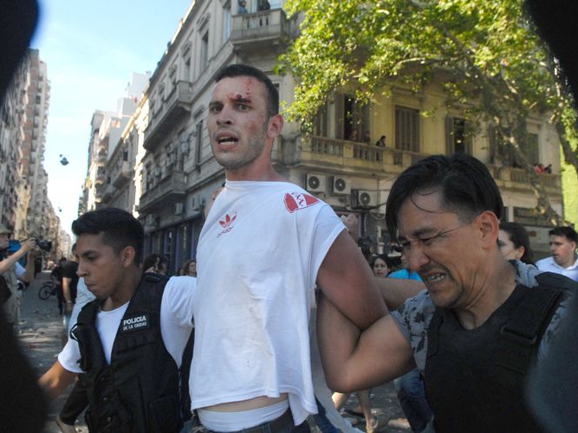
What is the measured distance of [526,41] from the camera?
824cm

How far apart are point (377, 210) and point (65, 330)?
1037cm

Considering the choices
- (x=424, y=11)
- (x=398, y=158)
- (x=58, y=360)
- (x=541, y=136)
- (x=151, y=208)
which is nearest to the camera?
(x=58, y=360)

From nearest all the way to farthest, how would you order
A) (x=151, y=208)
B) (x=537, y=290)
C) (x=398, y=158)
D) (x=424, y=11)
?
(x=537, y=290), (x=424, y=11), (x=398, y=158), (x=151, y=208)

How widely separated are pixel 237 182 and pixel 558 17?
4.04ft

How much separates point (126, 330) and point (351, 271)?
3.71ft

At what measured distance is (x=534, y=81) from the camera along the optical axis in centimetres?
1054

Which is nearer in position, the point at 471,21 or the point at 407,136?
the point at 471,21

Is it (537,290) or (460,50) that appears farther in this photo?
(460,50)

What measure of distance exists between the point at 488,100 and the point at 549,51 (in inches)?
427

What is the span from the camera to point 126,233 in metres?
2.55

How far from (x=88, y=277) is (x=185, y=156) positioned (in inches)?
742

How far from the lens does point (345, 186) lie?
48.3ft

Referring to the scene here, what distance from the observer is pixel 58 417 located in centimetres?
250

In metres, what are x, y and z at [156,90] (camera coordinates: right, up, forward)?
(-7.60, 7.23, 27.20)

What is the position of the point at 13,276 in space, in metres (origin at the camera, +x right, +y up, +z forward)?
(-2.88, -0.63, 4.95)

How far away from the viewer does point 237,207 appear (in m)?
1.70

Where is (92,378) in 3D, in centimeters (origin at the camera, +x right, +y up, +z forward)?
(-85, -70, 205)

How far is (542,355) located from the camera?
41.1 inches

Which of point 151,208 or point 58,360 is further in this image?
point 151,208

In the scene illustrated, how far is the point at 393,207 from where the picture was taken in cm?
148

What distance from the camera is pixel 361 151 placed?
1516 centimetres

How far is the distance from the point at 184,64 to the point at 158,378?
2222 cm
